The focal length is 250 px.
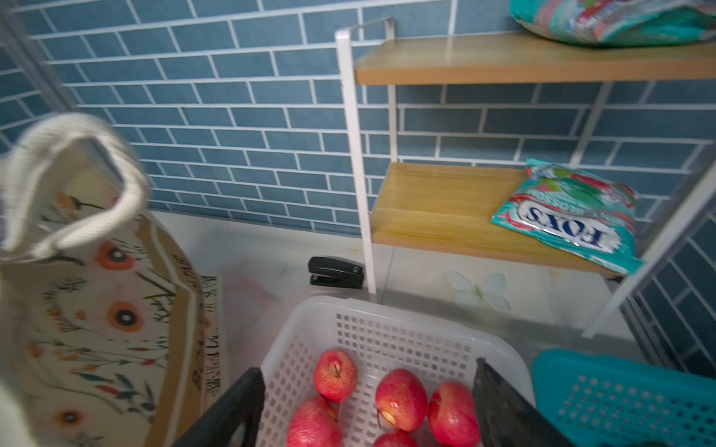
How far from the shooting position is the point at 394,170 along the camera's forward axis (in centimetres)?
44.6

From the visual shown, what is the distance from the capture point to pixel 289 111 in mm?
475

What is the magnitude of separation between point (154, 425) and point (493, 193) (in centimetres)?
43.6

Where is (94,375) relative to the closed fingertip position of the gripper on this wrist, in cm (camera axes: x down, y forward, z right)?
(3.9, 7.6, -18.2)

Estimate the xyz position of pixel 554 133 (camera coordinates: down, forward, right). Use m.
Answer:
(-0.142, 0.381, 0.288)

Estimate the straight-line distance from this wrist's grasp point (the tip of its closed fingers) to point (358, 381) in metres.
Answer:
0.284

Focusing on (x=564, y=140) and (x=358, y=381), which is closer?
(x=358, y=381)

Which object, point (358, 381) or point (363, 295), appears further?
point (363, 295)

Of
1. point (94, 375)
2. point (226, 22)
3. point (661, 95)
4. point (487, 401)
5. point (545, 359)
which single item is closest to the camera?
point (487, 401)

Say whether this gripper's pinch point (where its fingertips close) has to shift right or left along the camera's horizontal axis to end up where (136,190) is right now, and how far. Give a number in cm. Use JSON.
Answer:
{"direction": "left", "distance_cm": 14.8}

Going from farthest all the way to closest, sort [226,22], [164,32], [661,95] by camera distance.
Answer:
1. [164,32]
2. [226,22]
3. [661,95]

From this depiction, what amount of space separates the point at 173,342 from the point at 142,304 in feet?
0.144

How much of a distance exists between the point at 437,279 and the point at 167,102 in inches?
25.72

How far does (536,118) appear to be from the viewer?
374 mm

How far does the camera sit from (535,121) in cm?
37.9

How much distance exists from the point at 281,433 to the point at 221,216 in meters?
0.592

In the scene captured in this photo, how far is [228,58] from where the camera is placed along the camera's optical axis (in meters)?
0.444

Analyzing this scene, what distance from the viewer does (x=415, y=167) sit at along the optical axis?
1.481 ft

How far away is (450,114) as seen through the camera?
40.3cm

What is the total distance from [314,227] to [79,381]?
0.496 metres

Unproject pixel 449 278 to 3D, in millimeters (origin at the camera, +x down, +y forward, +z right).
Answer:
(78, 474, 160)

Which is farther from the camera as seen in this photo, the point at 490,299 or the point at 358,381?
the point at 490,299

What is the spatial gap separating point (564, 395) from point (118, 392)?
1.327ft

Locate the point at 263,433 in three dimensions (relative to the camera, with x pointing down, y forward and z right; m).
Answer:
(0.196, 0.263, -0.105)

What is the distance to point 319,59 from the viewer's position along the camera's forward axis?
0.408m

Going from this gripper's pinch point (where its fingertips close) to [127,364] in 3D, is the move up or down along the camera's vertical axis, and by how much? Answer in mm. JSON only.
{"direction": "down", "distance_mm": 43}

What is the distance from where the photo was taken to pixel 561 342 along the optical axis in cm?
37.6
